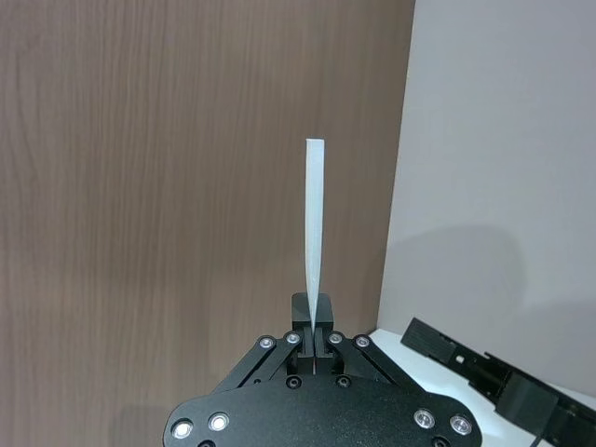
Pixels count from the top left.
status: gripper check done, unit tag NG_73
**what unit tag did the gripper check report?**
The gripper check reported unit tag NG_73.

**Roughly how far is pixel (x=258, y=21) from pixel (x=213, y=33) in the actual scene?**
0.067 metres.

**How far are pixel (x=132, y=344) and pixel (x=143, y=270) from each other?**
0.062 metres.

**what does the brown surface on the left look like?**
wood-grain panel

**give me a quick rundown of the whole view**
A black gripper at the bottom is holding a thin white strip that points up the frame. Behind it is a brown wood-grain surface, with a plain light grey surface to the right. Another black mechanical part sits at the lower right on something white.

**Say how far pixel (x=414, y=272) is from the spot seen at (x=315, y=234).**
0.667 metres.

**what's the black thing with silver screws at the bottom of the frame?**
a robot gripper

